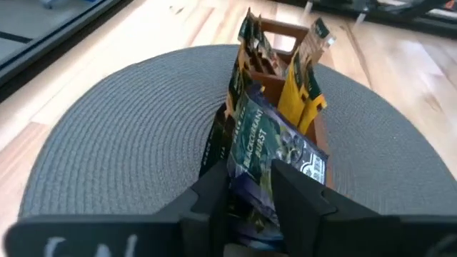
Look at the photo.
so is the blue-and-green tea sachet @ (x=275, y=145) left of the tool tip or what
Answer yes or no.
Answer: No
